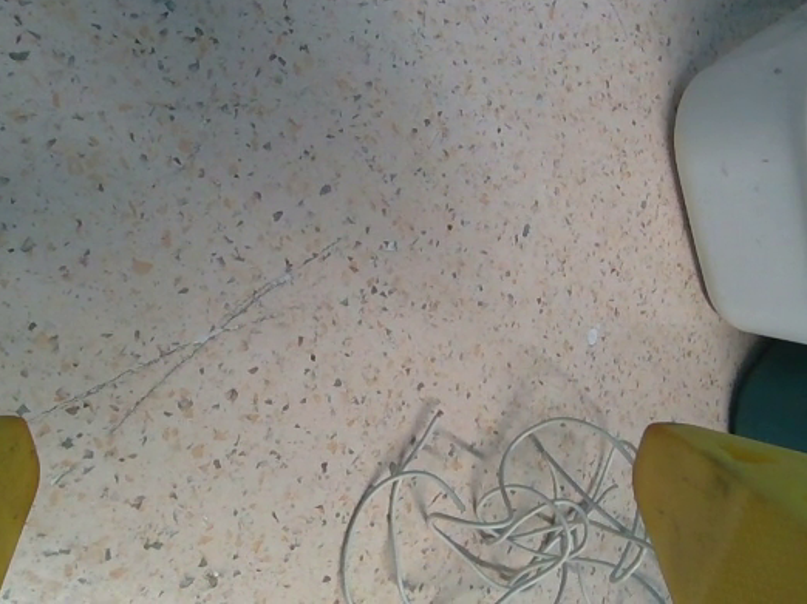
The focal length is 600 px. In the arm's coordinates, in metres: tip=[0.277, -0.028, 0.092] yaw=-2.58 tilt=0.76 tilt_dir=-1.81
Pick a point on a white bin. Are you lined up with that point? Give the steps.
White bin: pixel (745, 125)
Where the gripper would land if lowered vertically: (161, 367)
Error right in the picture ≈ 0.239 m
Error up in the picture ≈ 0.086 m
Picture right, in the arm's axes = (cos(yaw), sin(yaw)) = (cos(-2.58), sin(-2.58)) = (-0.846, -0.533)
Picture up, in the arm's axes = (-sin(yaw), cos(yaw)) = (0.533, -0.846)
Move = error right × picture right + error up × picture up = 0.239 × (-0.846, -0.533) + 0.086 × (0.533, -0.846) = (-0.156, -0.200) m
Goal = tip + move = (0.277, -0.028) + (-0.156, -0.200) = (0.121, -0.228) m
Distance to move = √((-0.156)² + (-0.200)²) = 0.254 m
Lined up (within 0.02 m)? 0.254 ≥ 0.02, so no
